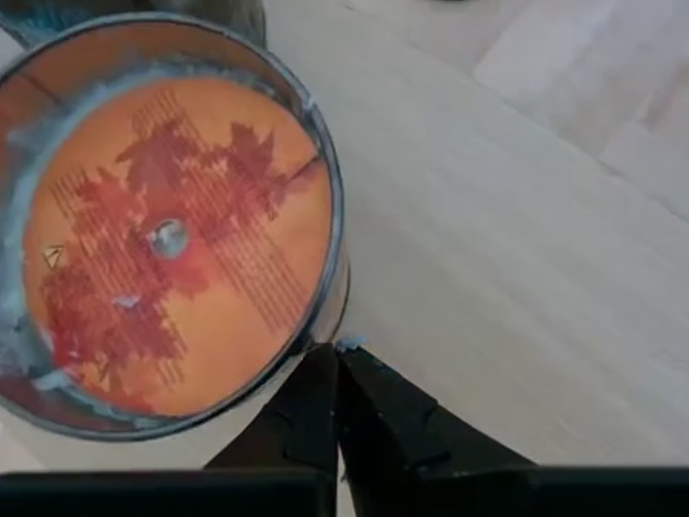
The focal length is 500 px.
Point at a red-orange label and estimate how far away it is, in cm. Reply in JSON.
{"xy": [177, 239], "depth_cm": 10.1}
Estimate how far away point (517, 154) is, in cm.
15.7
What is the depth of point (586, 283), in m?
0.149
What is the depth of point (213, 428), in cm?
15.9
